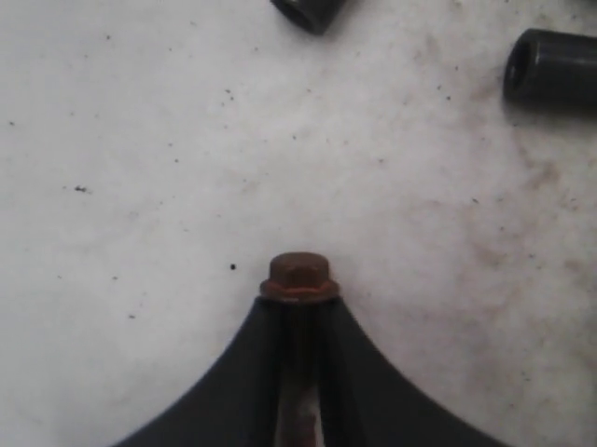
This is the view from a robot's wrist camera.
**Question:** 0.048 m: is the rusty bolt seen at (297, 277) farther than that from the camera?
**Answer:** yes

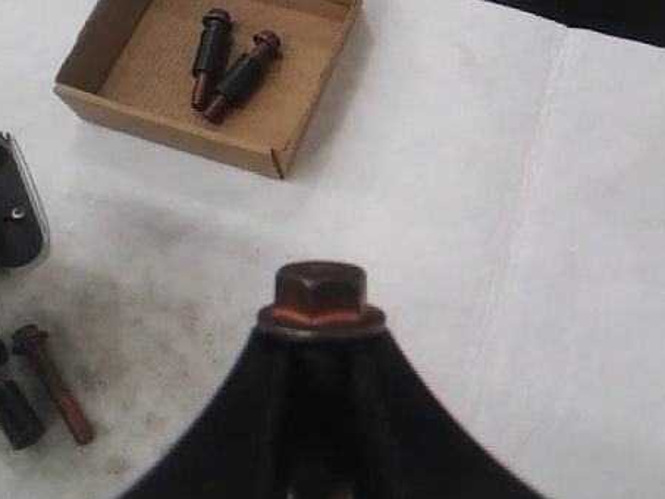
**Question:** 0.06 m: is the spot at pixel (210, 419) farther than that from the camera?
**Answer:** yes

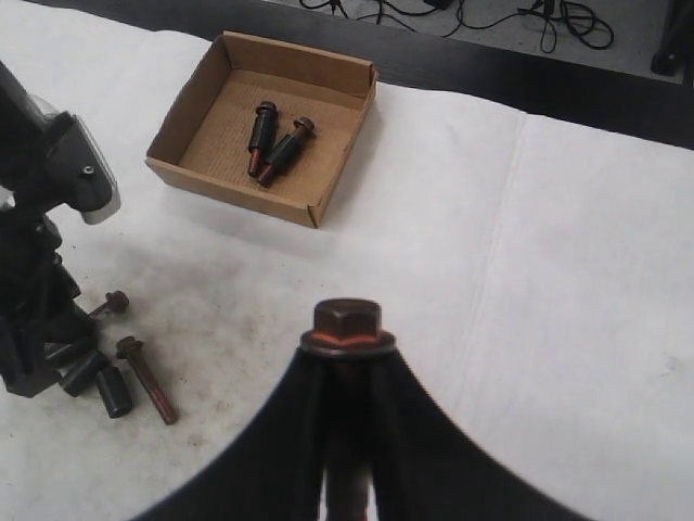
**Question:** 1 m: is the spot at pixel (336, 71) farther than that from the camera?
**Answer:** no

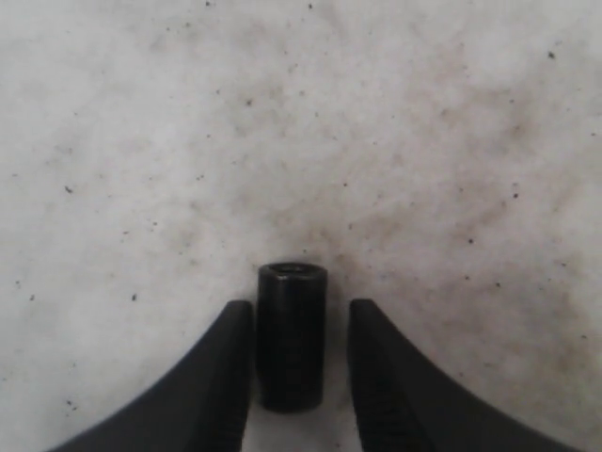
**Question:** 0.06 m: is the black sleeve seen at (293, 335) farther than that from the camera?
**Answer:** yes

